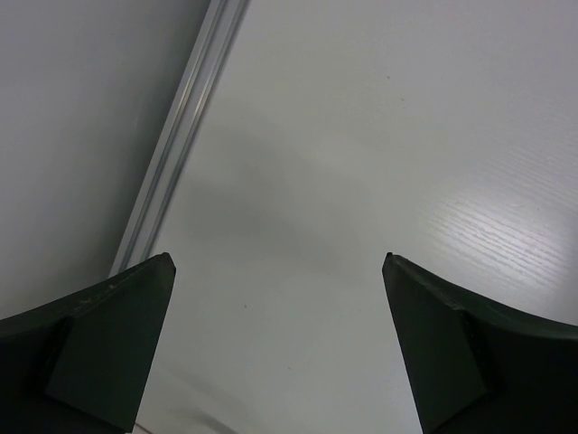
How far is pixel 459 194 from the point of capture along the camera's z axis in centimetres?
28.4

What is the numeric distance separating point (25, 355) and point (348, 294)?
0.266m

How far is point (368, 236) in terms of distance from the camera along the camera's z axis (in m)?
0.303

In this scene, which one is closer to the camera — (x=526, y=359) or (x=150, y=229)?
(x=526, y=359)

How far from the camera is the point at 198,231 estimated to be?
0.343 metres

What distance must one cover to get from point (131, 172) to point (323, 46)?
278 millimetres

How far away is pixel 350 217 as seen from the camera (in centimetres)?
30.6

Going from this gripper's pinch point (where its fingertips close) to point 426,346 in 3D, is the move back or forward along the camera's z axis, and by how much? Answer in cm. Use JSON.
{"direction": "back", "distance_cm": 4.8}

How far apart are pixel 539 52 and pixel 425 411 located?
28.5 cm

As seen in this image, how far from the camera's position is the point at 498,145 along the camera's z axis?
0.275m

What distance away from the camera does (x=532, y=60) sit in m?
0.267

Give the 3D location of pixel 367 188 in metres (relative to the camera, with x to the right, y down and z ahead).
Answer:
(0.064, -0.025, 0.302)

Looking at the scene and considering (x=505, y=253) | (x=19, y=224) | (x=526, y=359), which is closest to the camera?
(x=526, y=359)

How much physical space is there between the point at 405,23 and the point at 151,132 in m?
0.309

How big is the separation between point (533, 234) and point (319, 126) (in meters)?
0.192

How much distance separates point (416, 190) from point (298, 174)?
0.101 metres

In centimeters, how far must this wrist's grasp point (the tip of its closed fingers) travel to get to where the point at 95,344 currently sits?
7.5

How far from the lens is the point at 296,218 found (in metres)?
0.318

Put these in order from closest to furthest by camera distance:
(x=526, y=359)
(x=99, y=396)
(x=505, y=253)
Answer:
(x=526, y=359) → (x=99, y=396) → (x=505, y=253)

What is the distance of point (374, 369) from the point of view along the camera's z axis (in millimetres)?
308

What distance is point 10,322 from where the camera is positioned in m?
0.079

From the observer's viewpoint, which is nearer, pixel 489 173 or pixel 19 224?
pixel 489 173

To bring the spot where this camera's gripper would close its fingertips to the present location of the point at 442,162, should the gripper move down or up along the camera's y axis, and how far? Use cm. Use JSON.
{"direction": "up", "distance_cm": 6.3}

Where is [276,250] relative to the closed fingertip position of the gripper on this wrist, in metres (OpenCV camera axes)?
(-0.008, 0.012, 0.175)

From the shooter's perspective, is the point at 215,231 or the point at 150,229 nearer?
the point at 215,231

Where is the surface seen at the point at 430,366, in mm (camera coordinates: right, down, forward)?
(39, 42, 100)

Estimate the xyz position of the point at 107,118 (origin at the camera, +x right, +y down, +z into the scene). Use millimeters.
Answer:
(-198, -105, 376)
